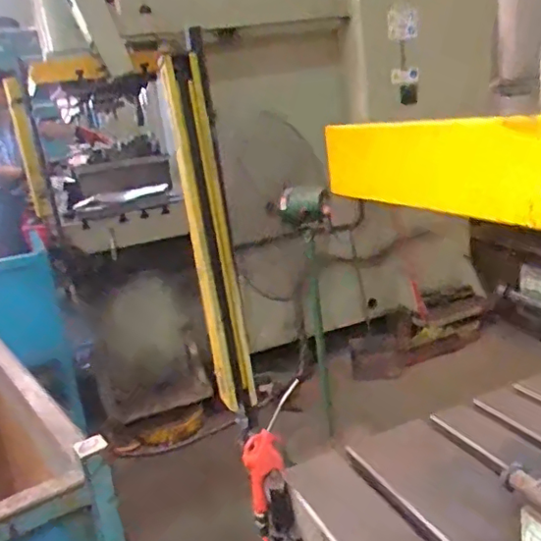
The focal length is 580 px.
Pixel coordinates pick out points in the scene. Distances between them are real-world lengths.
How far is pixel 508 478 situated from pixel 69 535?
685mm

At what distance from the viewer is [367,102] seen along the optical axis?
254.3 cm

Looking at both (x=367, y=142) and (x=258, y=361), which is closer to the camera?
(x=367, y=142)

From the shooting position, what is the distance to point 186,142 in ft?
2.65

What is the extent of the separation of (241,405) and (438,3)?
2083 millimetres

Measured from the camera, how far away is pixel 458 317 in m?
2.84

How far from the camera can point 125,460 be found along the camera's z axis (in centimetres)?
236.0

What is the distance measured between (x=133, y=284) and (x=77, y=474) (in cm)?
146.8

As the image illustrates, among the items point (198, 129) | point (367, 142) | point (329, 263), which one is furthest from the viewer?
point (329, 263)

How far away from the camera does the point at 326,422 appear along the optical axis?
2503mm

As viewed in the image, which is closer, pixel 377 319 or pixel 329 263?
pixel 329 263

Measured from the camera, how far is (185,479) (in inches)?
97.36

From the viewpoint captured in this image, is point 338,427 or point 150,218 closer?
point 150,218

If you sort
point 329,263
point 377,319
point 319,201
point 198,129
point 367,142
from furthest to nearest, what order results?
point 377,319 > point 329,263 > point 319,201 > point 198,129 > point 367,142

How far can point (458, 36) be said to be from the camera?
2496 mm

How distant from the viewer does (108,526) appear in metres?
0.98

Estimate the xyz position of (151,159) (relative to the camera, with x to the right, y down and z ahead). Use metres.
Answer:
(-0.485, -0.452, 2.355)

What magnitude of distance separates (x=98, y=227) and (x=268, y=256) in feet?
2.29

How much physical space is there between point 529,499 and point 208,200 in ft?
1.92

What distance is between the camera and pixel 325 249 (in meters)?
2.32

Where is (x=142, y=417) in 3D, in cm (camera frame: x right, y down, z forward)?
(-54.0, 62.3, 242.0)

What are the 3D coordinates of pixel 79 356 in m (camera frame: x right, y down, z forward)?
(-0.748, 0.338, 2.236)

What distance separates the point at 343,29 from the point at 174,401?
1717 mm
